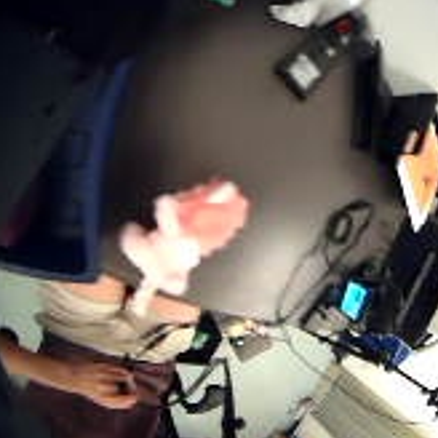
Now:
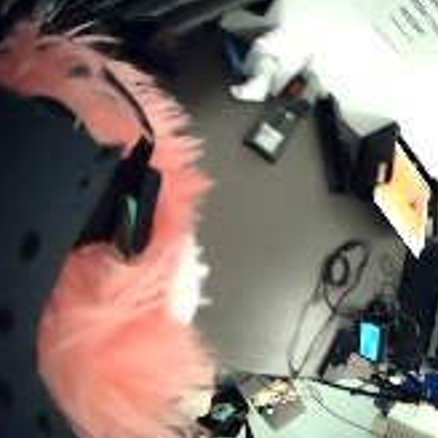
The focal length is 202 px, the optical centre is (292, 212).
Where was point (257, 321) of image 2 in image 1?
[255, 266]
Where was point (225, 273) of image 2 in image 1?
hidden
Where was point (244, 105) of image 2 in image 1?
[283, 27]
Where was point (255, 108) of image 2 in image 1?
[295, 33]
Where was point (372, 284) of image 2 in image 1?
[368, 247]
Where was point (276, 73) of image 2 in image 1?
[327, 2]
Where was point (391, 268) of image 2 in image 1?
[386, 235]
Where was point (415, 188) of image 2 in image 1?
[433, 165]
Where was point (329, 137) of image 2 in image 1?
[366, 89]
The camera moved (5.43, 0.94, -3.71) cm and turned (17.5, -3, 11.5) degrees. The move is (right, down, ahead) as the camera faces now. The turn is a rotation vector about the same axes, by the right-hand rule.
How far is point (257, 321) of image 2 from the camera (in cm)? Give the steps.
Match in image 1: (255, 266)
Lens distortion: too large to triangulate
Estimated depth ≈ 40.2 cm
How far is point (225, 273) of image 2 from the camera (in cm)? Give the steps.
Match in image 1: hidden, so can't triangulate
Estimated depth ≈ 38.3 cm
